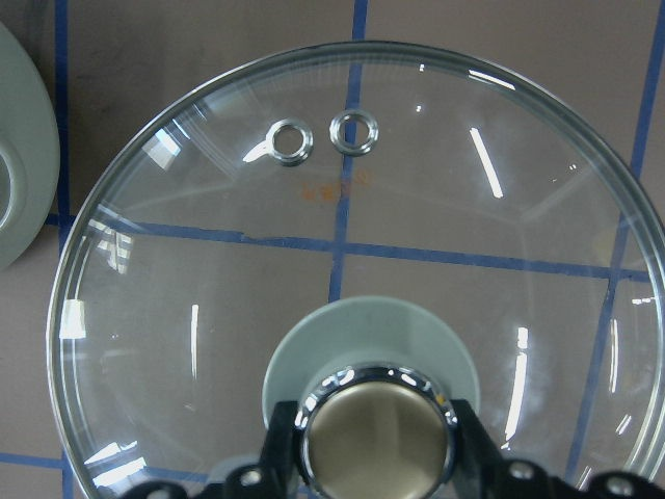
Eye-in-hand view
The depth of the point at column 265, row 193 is 38.1 cm.
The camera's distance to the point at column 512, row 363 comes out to 38.4 cm.
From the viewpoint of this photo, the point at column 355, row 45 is 17.0 cm away.
